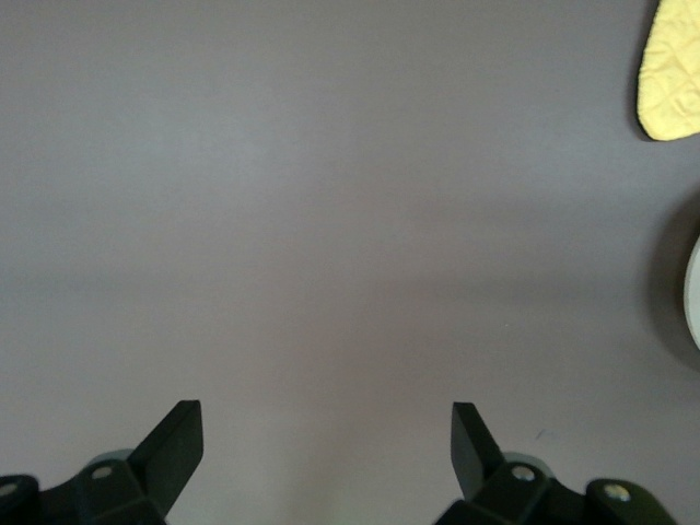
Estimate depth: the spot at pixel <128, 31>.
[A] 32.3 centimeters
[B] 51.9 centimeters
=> B
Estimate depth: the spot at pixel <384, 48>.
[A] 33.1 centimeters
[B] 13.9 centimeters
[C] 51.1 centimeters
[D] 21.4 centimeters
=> C
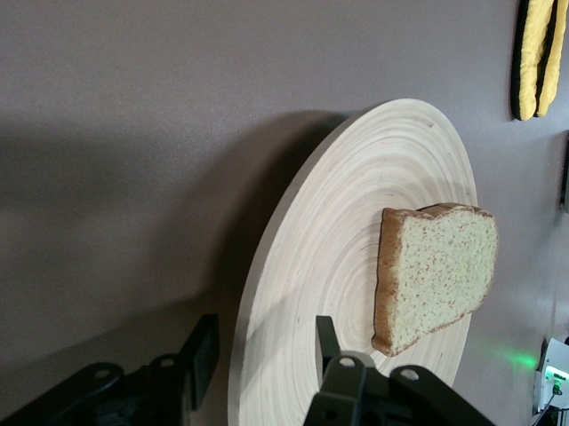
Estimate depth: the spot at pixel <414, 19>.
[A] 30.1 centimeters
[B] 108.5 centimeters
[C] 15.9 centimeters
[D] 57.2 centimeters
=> A
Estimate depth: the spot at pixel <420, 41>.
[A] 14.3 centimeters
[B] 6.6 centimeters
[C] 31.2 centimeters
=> C
